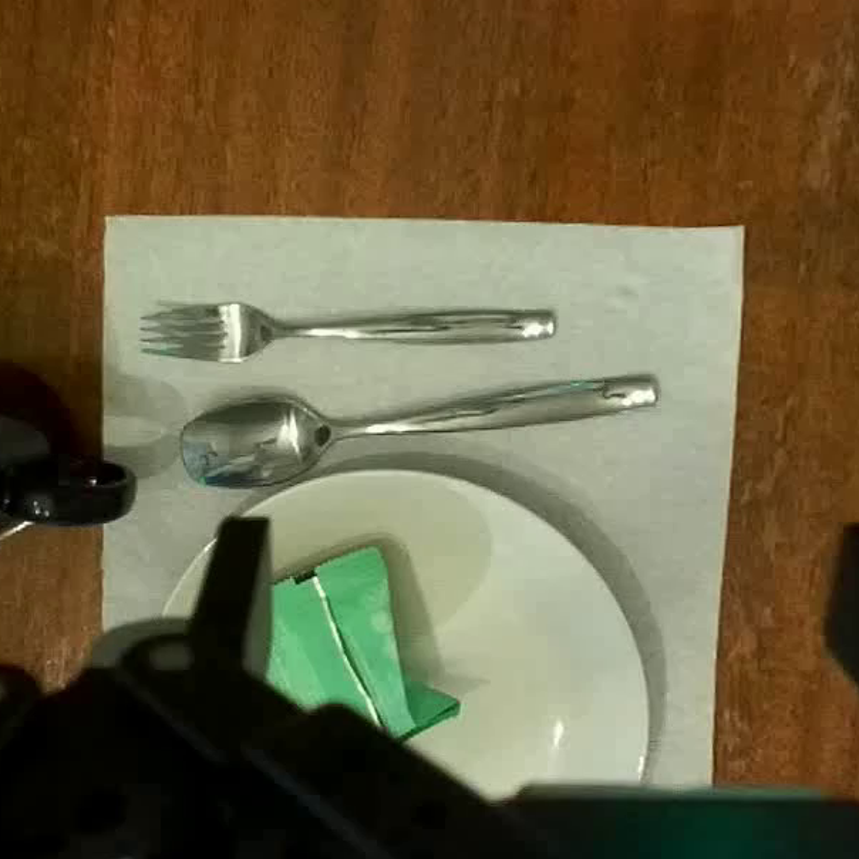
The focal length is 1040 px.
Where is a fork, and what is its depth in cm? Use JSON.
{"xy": [225, 333], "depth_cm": 46.3}
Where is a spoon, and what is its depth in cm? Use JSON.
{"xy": [251, 444], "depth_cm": 45.0}
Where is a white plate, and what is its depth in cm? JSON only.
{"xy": [516, 639], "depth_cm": 46.4}
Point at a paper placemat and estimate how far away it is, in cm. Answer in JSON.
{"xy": [617, 475], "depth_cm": 46.0}
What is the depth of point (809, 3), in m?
0.431
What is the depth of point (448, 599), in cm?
46.6
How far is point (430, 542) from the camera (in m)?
0.460
